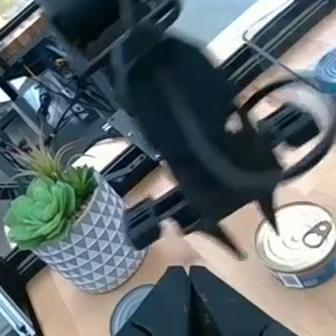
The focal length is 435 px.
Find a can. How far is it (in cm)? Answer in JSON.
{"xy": [297, 246], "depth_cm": 43.3}
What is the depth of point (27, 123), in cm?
287.1
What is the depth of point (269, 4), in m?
0.822
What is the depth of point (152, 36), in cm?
25.7
